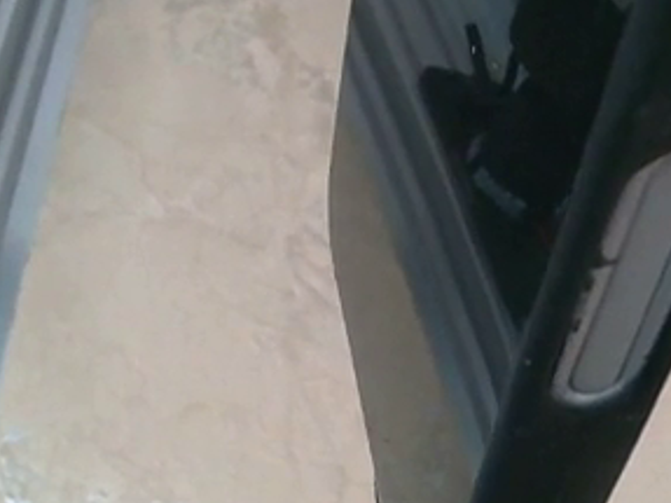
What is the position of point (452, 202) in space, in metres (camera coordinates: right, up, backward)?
(0.010, 0.004, -0.079)

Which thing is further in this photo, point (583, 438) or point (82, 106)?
point (82, 106)

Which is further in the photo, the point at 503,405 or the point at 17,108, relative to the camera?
the point at 17,108

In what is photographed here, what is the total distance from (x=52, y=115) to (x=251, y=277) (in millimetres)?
188

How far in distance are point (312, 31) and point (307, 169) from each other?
0.365 feet

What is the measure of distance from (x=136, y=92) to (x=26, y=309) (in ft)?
0.485

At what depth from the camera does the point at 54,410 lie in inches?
15.41

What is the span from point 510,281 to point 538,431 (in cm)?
1.0

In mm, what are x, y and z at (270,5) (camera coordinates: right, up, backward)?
(-36, 143, -555)

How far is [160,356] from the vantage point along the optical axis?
0.400 m

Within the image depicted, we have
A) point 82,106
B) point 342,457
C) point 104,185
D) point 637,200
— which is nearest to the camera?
point 637,200

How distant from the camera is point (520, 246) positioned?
0.061 meters

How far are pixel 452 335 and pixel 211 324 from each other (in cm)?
33.7

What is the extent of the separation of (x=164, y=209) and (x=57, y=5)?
0.226 meters

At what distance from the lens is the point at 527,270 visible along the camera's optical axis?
0.059 metres

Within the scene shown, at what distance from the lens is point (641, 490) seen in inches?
12.70

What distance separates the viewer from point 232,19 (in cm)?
55.2

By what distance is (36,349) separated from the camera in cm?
41.4

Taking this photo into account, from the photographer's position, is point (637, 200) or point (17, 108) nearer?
point (637, 200)

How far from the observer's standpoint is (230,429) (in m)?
0.370

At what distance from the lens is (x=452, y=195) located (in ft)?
0.261

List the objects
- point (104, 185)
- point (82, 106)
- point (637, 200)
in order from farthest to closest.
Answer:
point (82, 106) → point (104, 185) → point (637, 200)

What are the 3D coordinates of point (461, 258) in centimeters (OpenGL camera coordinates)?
(1.0, -0.1, -7.5)
